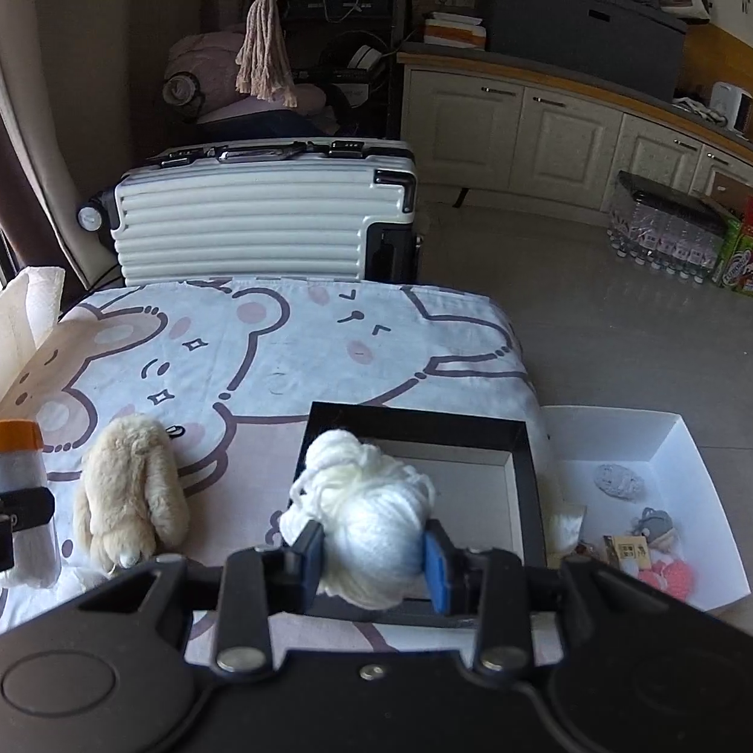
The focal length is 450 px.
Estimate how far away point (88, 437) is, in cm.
45.7
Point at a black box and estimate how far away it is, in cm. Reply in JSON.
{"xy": [476, 462], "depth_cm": 45.0}
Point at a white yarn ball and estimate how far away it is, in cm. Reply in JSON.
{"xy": [372, 503], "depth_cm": 13.6}
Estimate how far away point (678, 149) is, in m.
1.087
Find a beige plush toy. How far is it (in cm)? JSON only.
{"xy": [130, 503], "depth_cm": 33.9}
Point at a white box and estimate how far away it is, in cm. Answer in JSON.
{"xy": [654, 446], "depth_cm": 64.5}
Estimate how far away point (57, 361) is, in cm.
55.2
